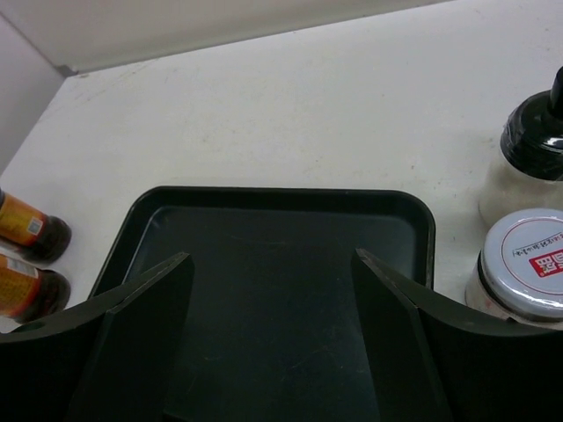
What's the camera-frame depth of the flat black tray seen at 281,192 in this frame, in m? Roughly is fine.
Somewhere near 0.36 metres.
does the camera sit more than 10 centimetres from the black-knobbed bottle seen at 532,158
Yes.
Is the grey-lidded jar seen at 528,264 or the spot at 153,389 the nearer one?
The spot at 153,389 is the nearer one.
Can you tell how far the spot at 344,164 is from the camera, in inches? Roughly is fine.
Approximately 15 inches.
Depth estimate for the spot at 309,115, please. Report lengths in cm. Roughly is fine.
The camera is 43 centimetres from the spot at 309,115.
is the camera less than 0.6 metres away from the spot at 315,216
Yes.
